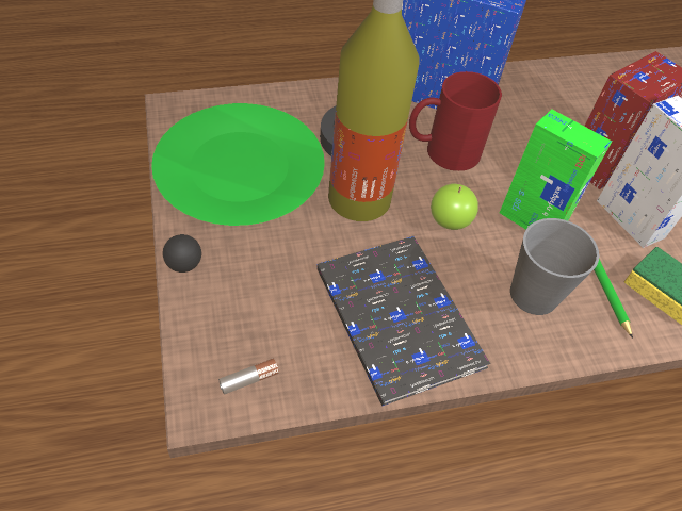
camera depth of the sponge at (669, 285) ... 31.8 in
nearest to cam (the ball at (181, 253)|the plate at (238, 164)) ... The ball
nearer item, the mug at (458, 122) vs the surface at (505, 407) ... The mug at (458, 122)
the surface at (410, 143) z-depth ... 38.5 in
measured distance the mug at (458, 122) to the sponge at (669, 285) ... 13.2 in
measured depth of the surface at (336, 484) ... 50.3 in
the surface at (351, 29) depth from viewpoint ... 86.8 in
